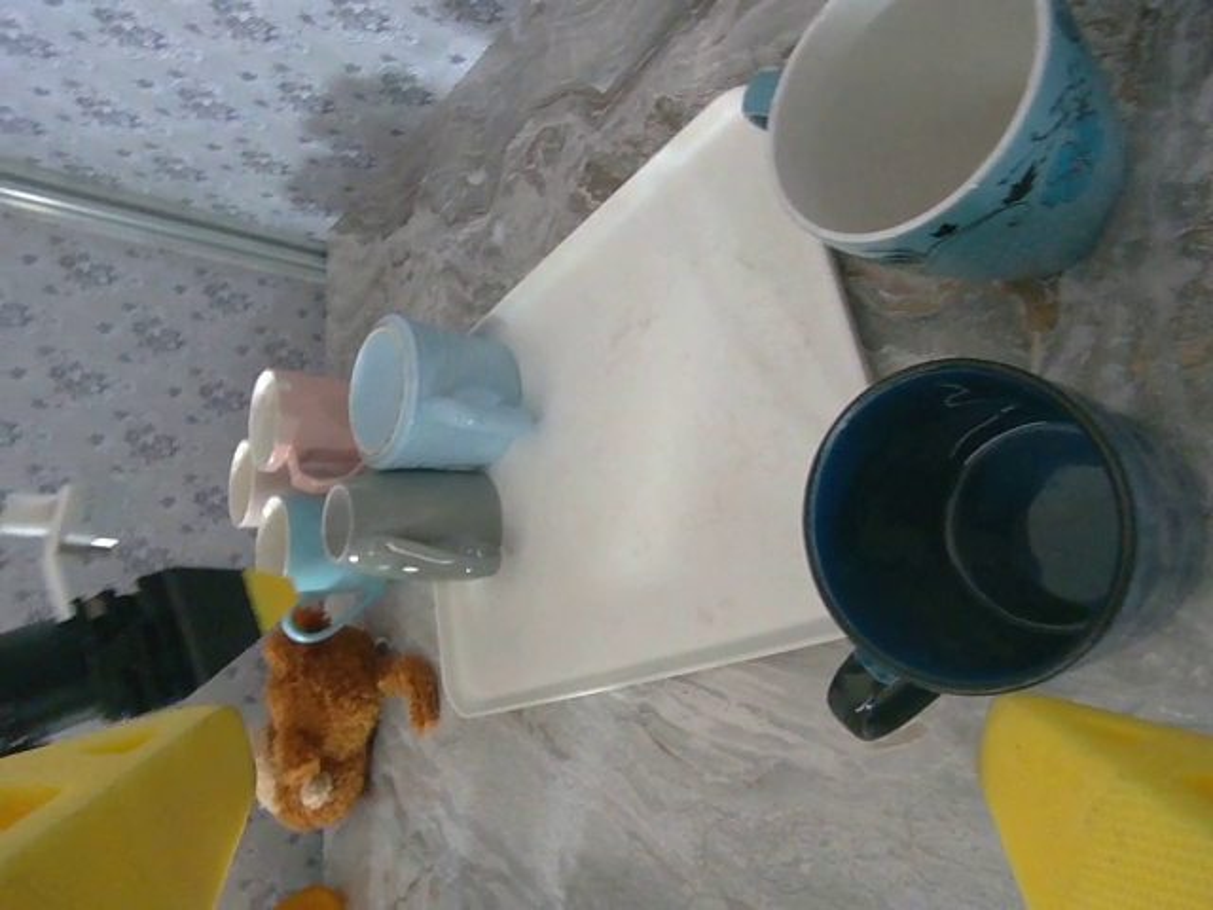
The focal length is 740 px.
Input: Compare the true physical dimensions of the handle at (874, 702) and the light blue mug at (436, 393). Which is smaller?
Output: handle
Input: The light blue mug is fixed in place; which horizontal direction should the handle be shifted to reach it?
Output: left
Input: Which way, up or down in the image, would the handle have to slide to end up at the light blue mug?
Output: up
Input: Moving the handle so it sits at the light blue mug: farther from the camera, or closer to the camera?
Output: farther
